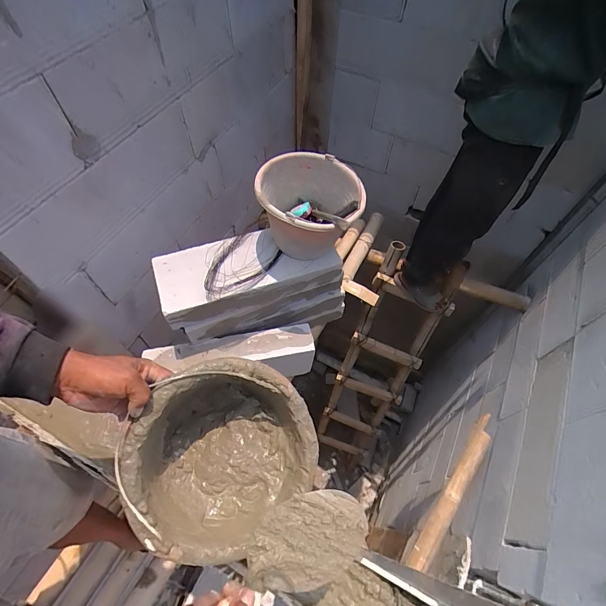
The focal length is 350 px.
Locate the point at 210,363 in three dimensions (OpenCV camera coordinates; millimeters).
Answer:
(-122, 80, 468)

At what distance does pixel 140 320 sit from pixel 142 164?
1.630 ft

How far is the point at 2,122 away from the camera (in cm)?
68.5

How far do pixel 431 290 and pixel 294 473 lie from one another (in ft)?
4.185

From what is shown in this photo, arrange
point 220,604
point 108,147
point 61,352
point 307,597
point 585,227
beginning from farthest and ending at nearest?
point 585,227 > point 108,147 > point 307,597 > point 61,352 > point 220,604

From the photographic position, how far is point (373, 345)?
1.971 meters

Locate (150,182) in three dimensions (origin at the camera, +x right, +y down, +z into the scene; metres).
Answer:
(-0.475, -0.376, 1.101)

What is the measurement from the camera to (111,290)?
1.169 metres

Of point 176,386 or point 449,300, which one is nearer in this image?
point 176,386

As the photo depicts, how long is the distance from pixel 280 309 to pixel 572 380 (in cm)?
89.6

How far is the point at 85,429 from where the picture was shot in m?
0.723

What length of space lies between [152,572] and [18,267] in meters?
0.885

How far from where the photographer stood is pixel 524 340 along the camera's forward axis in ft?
5.017

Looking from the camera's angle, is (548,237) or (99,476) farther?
(548,237)

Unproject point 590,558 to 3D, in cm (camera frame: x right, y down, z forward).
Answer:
(54.3, 48.4, 67.0)

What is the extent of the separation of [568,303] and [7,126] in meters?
1.632

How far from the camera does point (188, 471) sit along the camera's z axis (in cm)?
53.5

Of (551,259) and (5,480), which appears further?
(551,259)

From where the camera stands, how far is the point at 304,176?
3.554ft

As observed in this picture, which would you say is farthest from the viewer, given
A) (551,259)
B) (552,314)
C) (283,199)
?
(551,259)

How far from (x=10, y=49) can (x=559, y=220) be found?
77.98 inches

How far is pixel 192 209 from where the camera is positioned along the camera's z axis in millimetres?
1300

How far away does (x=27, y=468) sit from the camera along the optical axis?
0.568m
